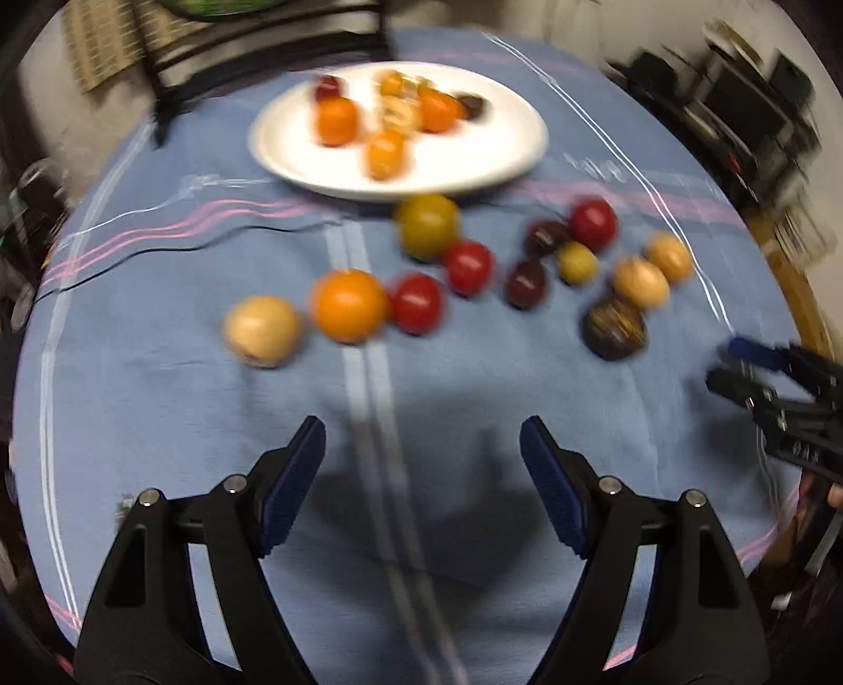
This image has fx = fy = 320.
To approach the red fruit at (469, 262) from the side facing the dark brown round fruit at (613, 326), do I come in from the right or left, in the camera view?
right
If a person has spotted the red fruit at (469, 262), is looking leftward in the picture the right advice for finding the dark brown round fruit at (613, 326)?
no
